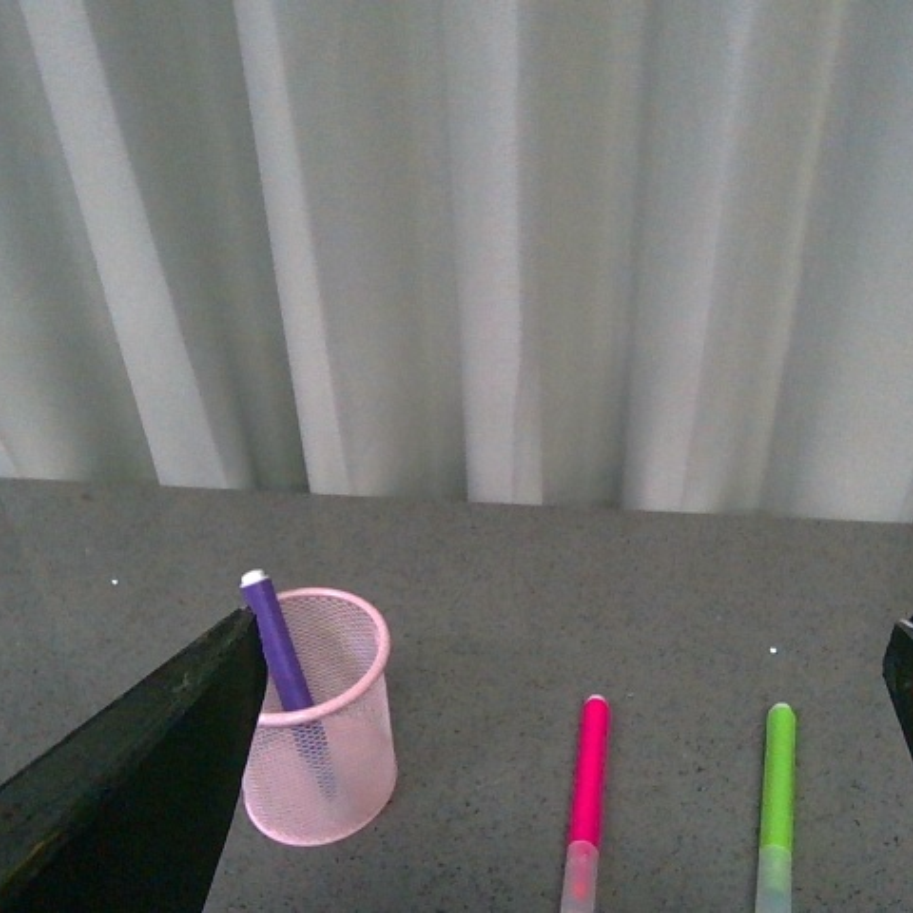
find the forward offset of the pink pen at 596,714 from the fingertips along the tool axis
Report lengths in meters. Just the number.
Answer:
0.232
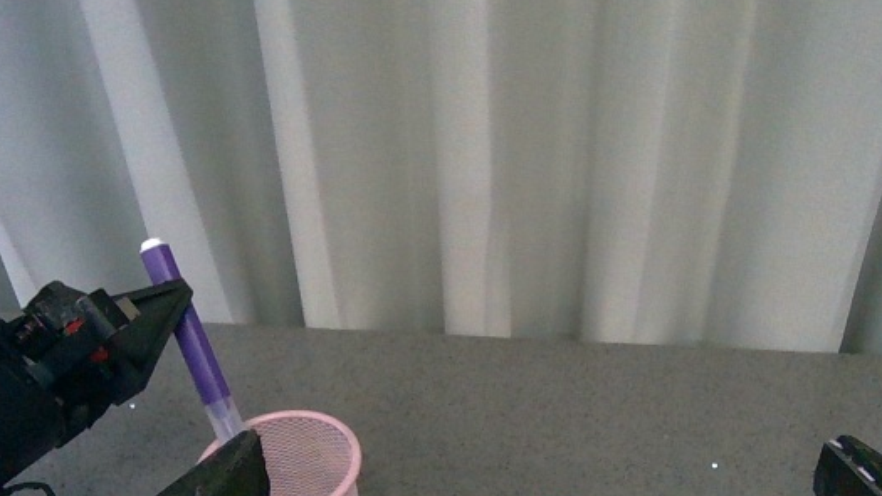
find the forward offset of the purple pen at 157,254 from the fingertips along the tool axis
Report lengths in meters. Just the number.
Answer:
0.225
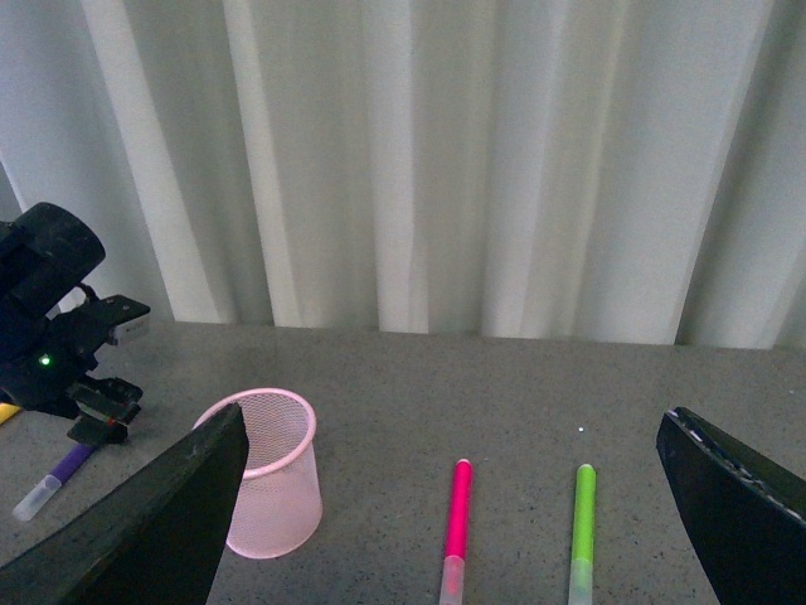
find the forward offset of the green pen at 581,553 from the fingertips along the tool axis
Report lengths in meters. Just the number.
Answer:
0.153
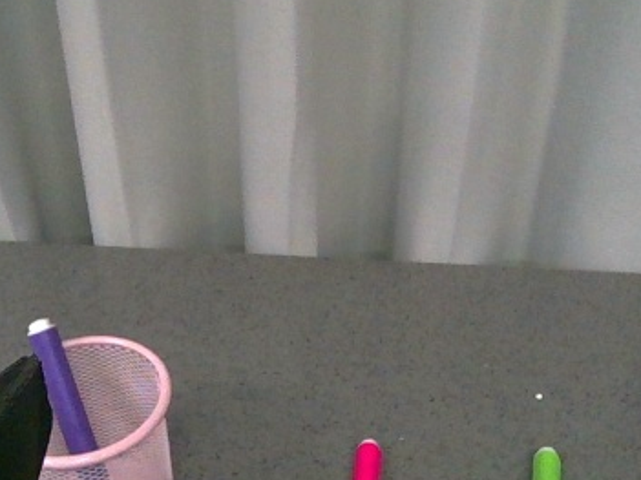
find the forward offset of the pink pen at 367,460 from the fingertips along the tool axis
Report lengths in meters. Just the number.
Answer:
0.229
